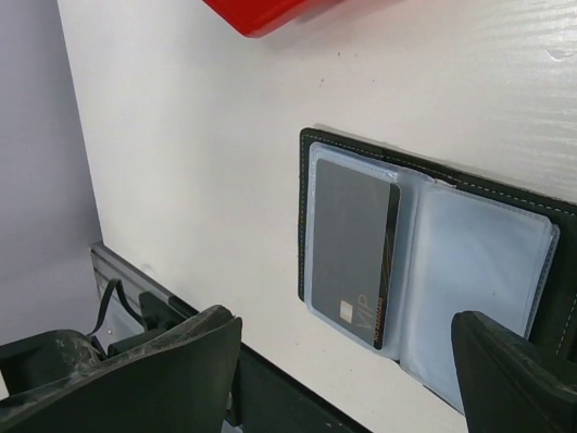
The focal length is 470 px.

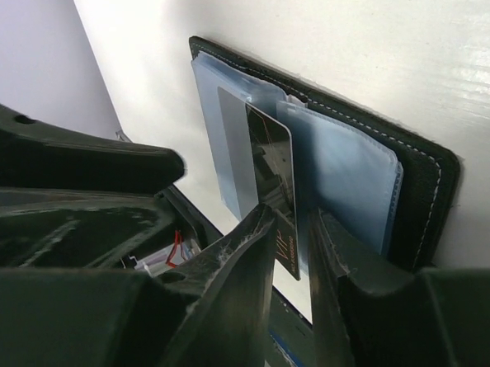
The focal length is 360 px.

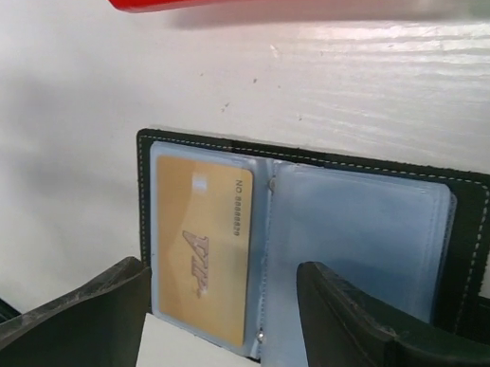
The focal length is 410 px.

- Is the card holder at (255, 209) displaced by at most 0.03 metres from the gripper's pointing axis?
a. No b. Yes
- b
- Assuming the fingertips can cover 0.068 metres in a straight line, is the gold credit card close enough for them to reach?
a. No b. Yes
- b
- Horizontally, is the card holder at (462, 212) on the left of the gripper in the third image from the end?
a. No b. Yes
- a
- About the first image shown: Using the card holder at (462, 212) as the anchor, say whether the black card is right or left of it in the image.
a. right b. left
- b
